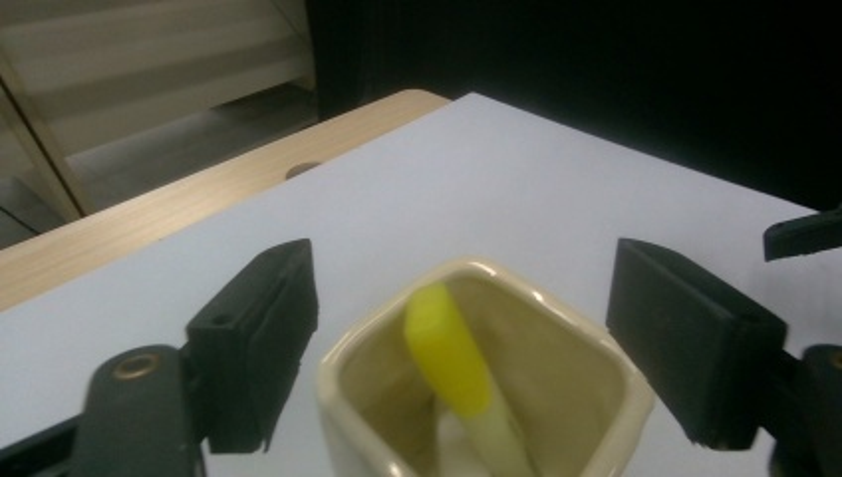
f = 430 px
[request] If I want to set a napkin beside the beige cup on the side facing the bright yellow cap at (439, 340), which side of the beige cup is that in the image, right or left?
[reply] Left.
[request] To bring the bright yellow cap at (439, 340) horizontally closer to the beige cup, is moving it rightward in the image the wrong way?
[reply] No.
